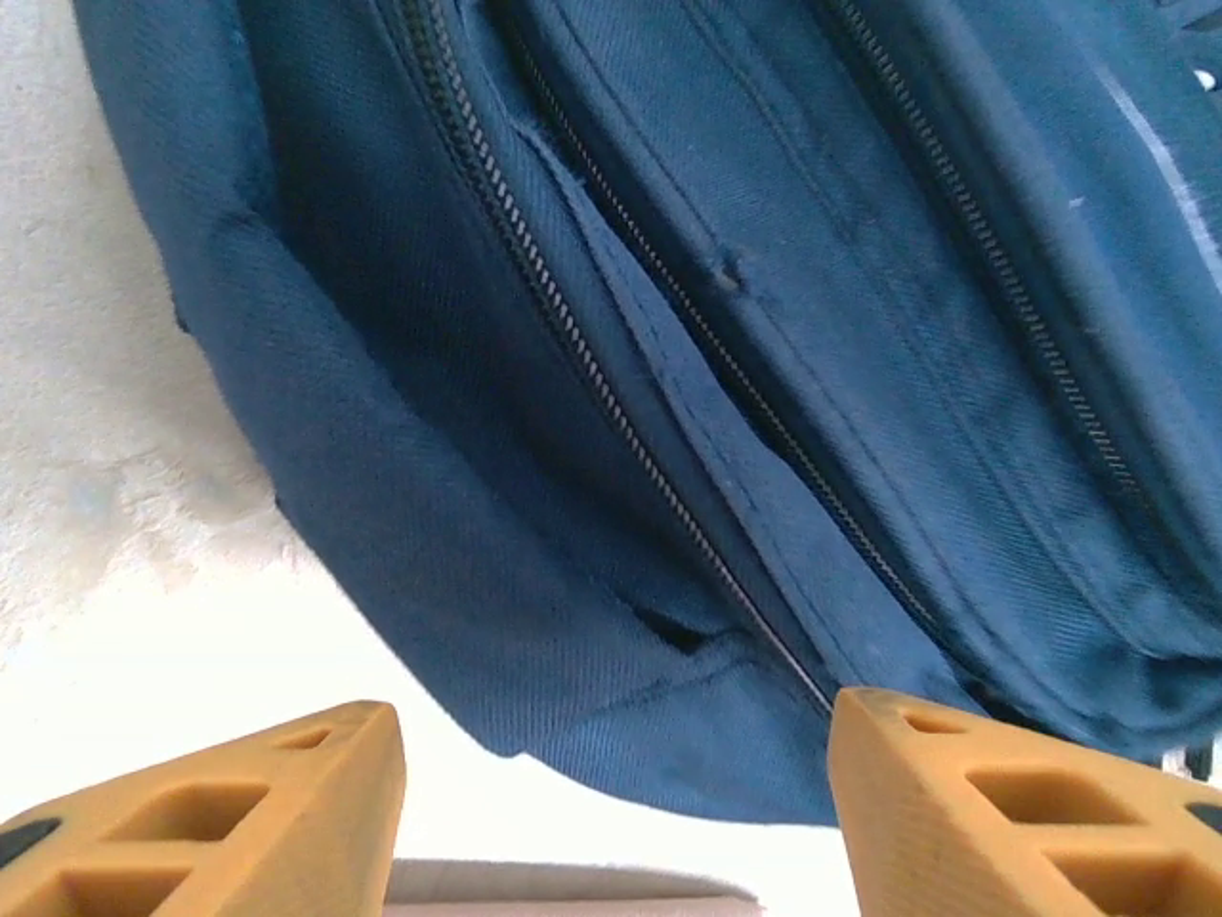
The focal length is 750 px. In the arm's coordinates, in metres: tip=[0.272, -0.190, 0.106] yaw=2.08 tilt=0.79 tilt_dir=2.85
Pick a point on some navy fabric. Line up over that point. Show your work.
Navy fabric: at (461, 511)
Going straight down, the gripper lands at: (479, 670)
Error right in the image ≈ -0.006 m
Error up in the image ≈ 0.026 m
Image right, in the arm's axes = (cos(yaw), sin(yaw)) = (cos(2.08), sin(2.08)) = (-0.487, 0.873)
Image up, in the arm's axes = (-sin(yaw), cos(yaw)) = (-0.873, -0.487)
Move = error right × image right + error up × image up = -0.006 × (-0.487, 0.873) + 0.026 × (-0.873, -0.487) = (-0.020, -0.018) m
New position = tip + move = (0.272, -0.190) + (-0.020, -0.018) = (0.252, -0.208) m
Distance to move = √((-0.020)² + (-0.018)²) = 0.027 m
Already lined up (within 0.02 m)? 0.027 ≥ 0.02, so no
